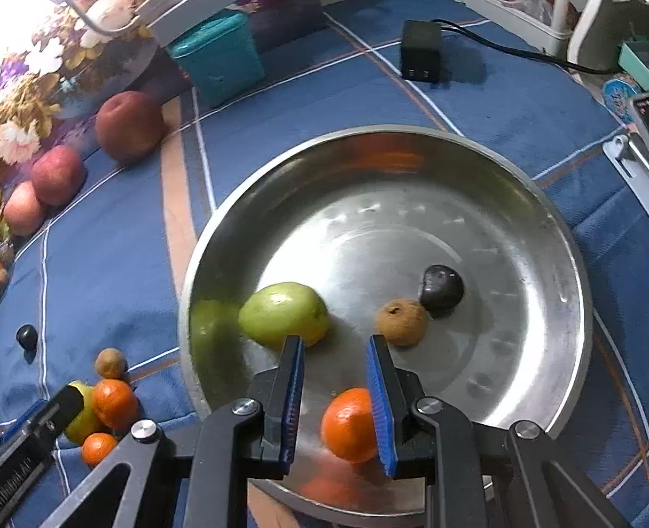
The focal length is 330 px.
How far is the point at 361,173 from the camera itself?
0.721 feet

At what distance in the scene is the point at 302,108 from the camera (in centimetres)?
27.5

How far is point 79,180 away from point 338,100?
1.048 feet

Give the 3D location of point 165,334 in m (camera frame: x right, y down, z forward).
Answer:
(-0.113, 0.050, 0.210)

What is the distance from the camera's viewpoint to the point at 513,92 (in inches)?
9.47

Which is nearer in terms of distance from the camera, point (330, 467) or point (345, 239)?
point (330, 467)

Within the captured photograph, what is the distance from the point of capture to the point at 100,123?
0.256 metres

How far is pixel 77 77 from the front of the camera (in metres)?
0.262

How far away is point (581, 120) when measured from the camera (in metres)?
0.215

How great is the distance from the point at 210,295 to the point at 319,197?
9.9 cm

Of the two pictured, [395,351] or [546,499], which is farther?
[395,351]

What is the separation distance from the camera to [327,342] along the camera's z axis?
0.625 feet

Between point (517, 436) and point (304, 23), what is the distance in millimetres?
438

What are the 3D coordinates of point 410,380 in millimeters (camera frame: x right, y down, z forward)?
(26, 35, 91)

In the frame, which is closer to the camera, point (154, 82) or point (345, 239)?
point (345, 239)

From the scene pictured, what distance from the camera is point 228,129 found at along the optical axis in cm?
28.4

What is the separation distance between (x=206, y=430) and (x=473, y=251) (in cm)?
18.1
